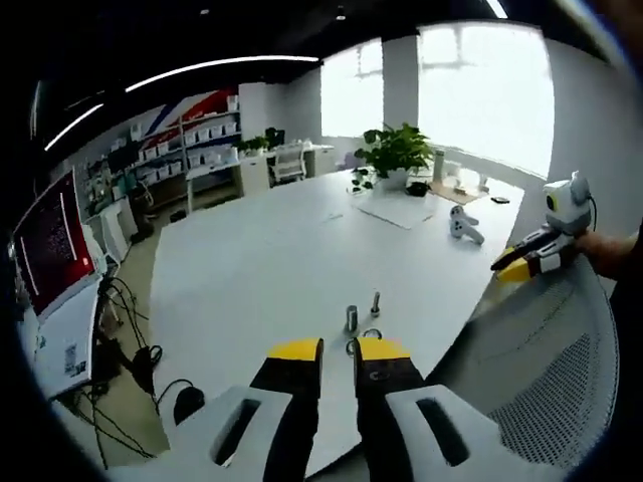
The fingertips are 23 centimetres off the work surface.
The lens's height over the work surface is 34 centimetres.
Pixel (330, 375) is 0 centimetres above the work surface.
